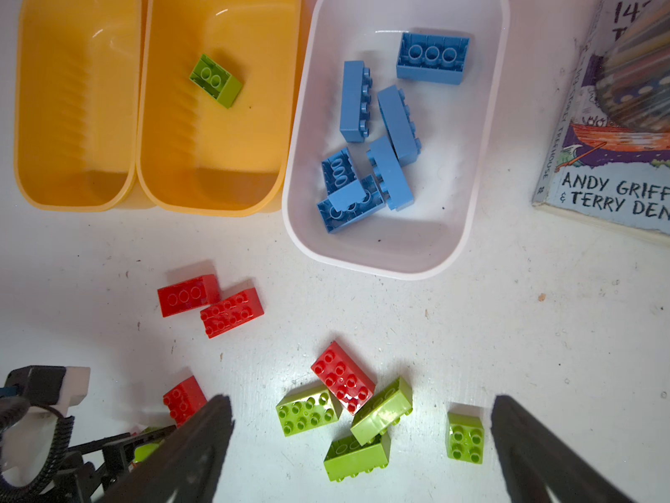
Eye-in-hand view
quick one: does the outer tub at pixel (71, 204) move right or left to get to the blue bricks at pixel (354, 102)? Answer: Right
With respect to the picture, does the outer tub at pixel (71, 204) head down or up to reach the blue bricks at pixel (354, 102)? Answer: Up
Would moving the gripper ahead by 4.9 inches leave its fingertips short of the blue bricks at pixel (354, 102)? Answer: Yep
